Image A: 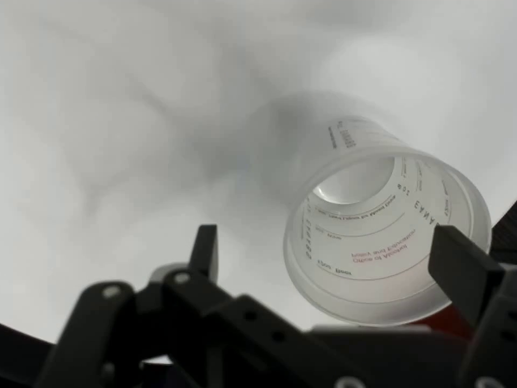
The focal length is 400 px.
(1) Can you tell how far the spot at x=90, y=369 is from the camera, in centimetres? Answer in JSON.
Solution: {"value_cm": 8.0}
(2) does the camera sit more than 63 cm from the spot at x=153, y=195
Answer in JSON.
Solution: {"value": false}
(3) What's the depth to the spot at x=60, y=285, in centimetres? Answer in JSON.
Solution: {"value_cm": 34.7}
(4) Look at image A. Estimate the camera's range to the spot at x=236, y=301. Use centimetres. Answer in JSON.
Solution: {"value_cm": 9.7}
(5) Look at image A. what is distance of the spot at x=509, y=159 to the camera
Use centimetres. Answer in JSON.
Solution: {"value_cm": 28.2}
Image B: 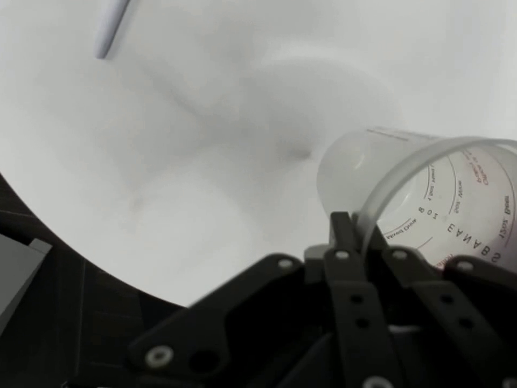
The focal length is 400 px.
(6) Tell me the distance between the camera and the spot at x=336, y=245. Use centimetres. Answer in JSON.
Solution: {"value_cm": 13.6}
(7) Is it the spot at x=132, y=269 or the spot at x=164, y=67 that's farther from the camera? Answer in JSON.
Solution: {"value": "spot at x=132, y=269"}
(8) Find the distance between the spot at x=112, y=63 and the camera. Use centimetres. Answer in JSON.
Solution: {"value_cm": 36.2}
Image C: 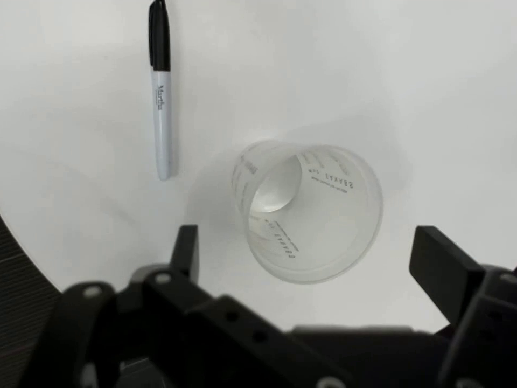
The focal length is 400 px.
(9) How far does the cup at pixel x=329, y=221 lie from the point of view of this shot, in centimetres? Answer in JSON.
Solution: {"value_cm": 32.1}
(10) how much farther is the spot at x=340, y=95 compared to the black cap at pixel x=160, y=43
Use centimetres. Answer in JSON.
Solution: {"value_cm": 6.6}
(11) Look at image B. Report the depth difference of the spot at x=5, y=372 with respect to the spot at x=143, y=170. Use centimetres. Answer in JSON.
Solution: {"value_cm": 113.7}
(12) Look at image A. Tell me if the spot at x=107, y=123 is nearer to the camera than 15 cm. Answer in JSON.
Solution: {"value": false}
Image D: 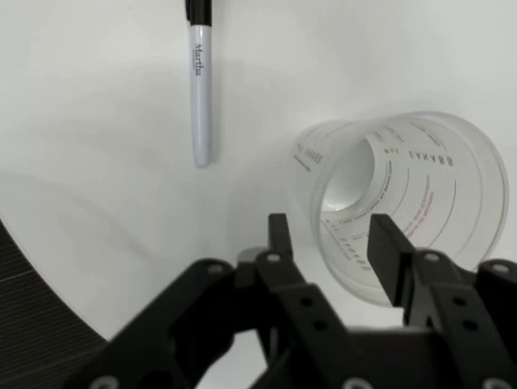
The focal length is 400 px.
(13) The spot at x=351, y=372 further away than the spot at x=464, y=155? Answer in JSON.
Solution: {"value": false}
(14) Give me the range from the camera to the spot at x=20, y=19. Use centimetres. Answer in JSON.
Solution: {"value_cm": 22.9}
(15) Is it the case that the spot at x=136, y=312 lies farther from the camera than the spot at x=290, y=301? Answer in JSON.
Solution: {"value": true}
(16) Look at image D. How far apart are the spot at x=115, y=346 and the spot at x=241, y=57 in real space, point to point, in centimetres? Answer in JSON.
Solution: {"value_cm": 21.3}
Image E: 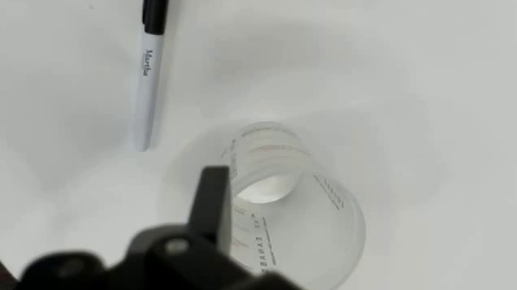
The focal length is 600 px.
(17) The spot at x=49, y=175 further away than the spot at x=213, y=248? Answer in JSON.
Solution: {"value": true}
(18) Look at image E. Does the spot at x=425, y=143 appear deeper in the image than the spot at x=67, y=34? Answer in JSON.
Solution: {"value": true}
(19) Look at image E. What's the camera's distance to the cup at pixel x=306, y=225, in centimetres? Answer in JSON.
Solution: {"value_cm": 45.5}
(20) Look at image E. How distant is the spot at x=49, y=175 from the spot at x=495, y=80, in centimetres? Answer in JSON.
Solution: {"value_cm": 34.3}
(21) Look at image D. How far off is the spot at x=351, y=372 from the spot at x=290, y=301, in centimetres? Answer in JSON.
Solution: {"value_cm": 2.7}
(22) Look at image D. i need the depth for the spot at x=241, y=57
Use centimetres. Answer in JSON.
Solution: {"value_cm": 26.0}
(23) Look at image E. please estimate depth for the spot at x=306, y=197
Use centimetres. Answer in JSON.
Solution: {"value_cm": 46.6}
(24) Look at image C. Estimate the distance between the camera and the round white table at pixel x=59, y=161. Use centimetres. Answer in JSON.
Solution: {"value_cm": 31.0}
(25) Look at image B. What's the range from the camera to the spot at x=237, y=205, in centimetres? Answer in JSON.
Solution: {"value_cm": 42.5}
